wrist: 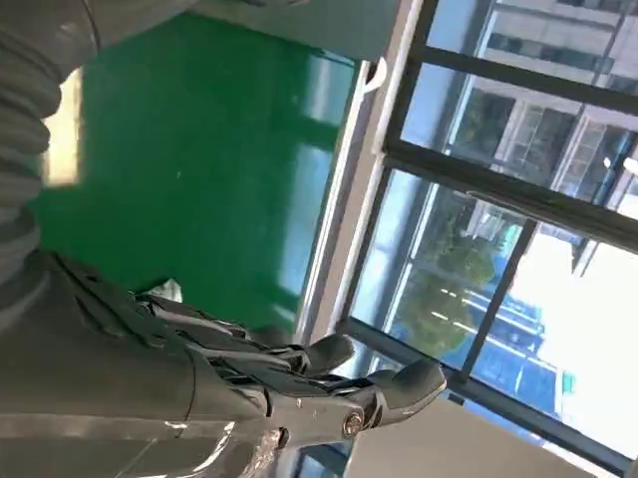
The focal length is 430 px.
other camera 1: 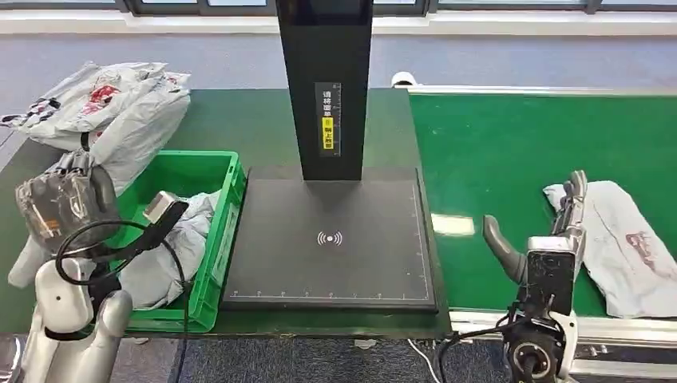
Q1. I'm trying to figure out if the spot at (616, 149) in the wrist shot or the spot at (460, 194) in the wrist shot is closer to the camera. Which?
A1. The spot at (616, 149) in the wrist shot is closer to the camera.

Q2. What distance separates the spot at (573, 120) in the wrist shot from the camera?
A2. Close to 8.0 feet.

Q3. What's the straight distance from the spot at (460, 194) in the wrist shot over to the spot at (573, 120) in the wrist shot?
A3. Straight line: 2.6 feet.

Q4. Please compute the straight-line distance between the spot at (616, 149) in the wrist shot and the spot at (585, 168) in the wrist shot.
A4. Roughly 0.6 feet.

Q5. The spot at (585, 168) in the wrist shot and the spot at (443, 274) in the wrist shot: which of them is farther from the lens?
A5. The spot at (443, 274) in the wrist shot, it's more distant.

